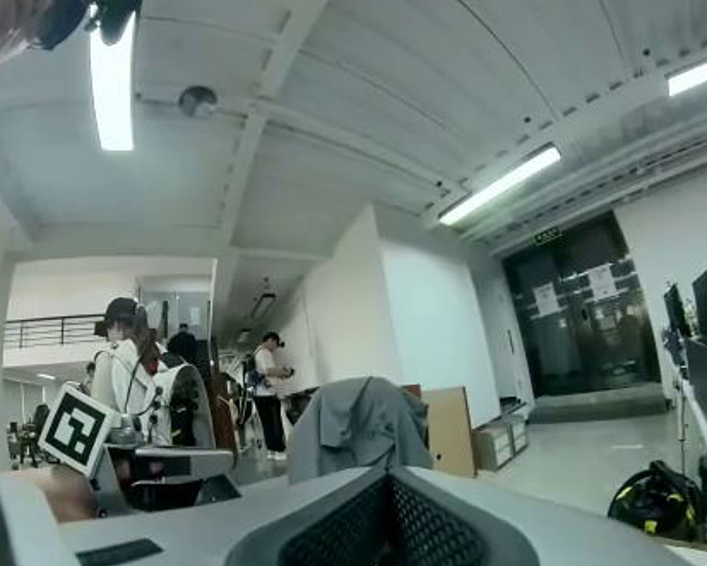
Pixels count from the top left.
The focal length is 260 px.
Compare the depth of the point at (404, 248) and the point at (409, 430); which is closer to the camera?
Answer:
the point at (409, 430)
So how far away from us is the jacket at (356, 426) in this picture?
Answer:
0.85 m
how far the point at (584, 337) from the jacket at (356, 426)
Answer:
3.81 m
How much farther off is the point at (584, 337) than the point at (570, 142)?
Answer:
1.00 m
